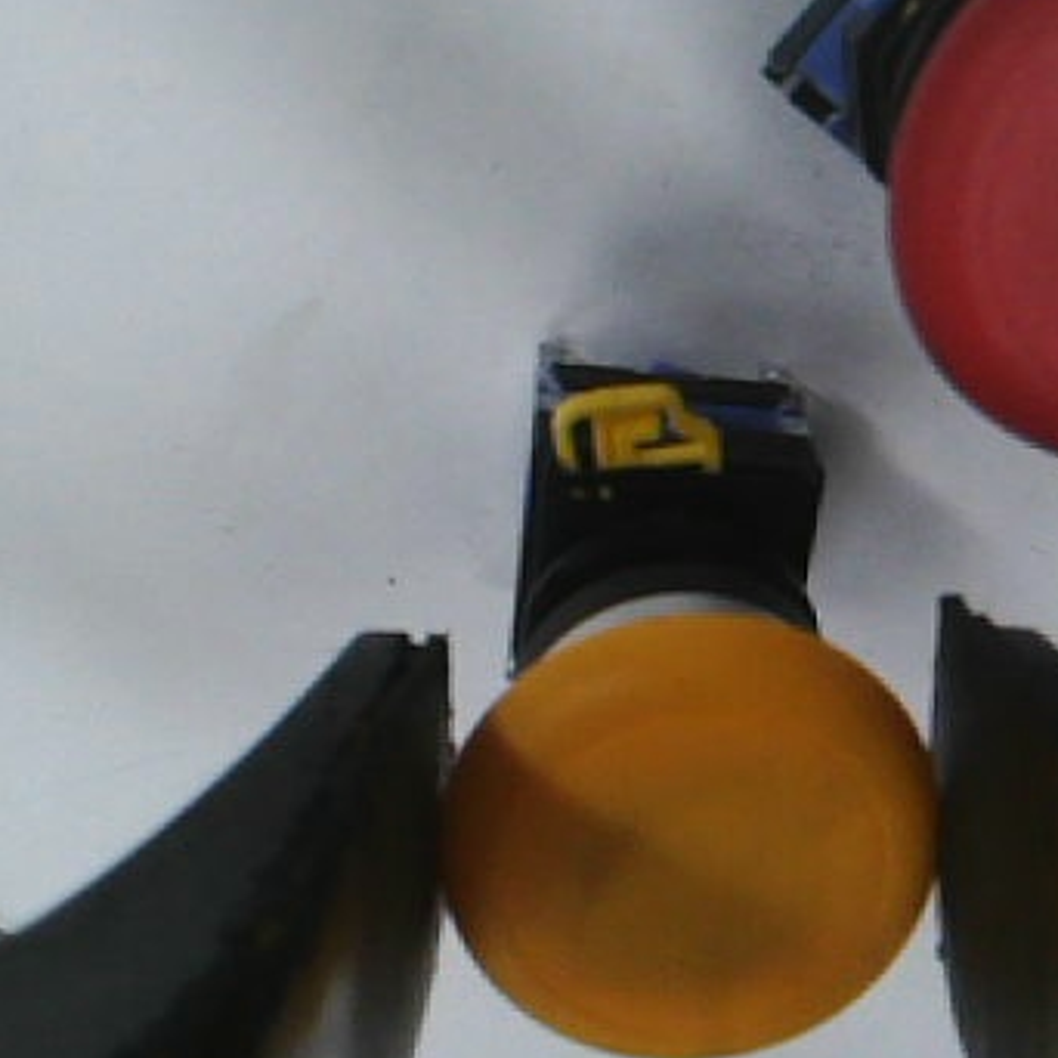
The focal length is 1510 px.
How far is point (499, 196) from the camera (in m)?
0.17
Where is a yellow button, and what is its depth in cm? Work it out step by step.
Position in the image: (694, 808)
Opposite edges: (447, 836), (932, 836)
Size in the image = 932 − 447 = 485 px
Physical size ≈ 3.7 cm
Distance = focal length × physical size / size in the image = 1510 × 3.7 / 485 = 11.5 cm
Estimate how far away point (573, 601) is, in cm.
14.3
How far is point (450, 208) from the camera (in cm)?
17.3
